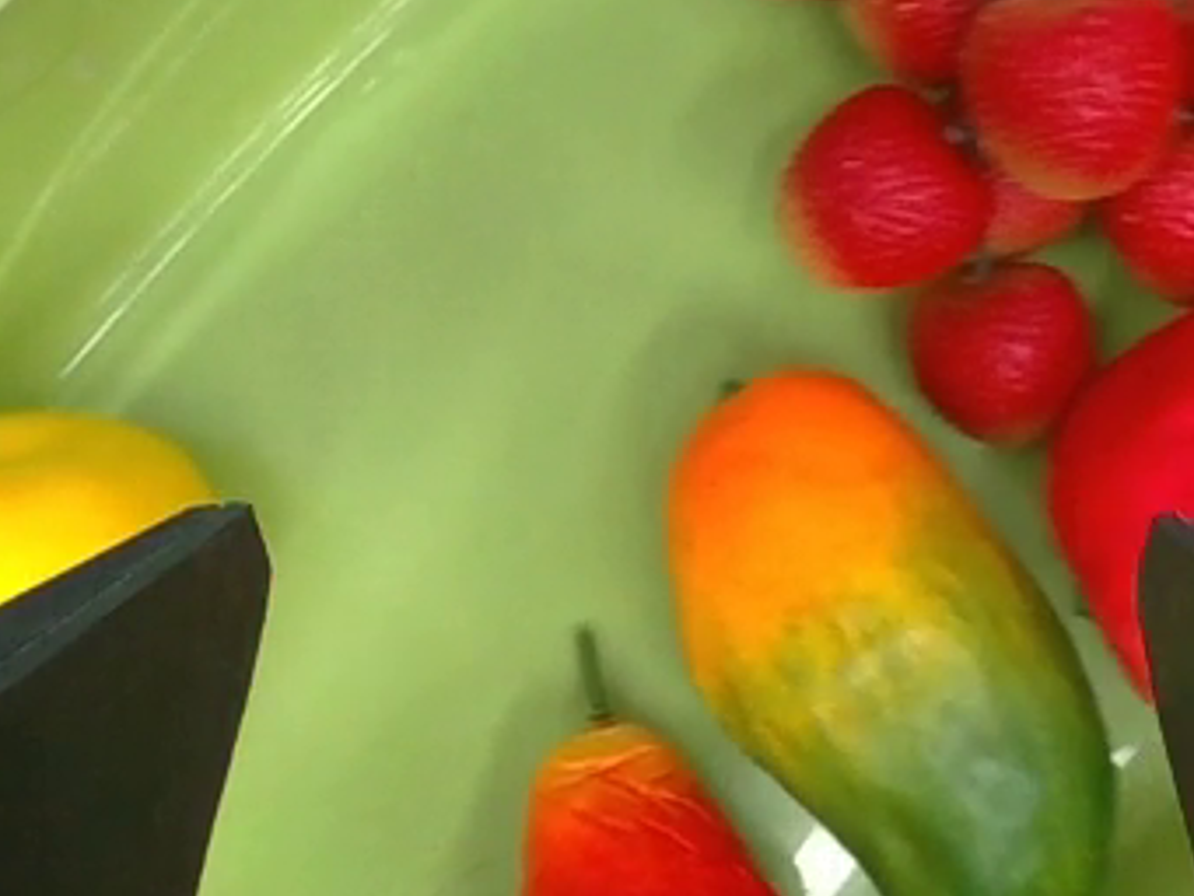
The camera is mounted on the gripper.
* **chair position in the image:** Not in this picture.
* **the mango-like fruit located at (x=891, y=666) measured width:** 2.3 inches.
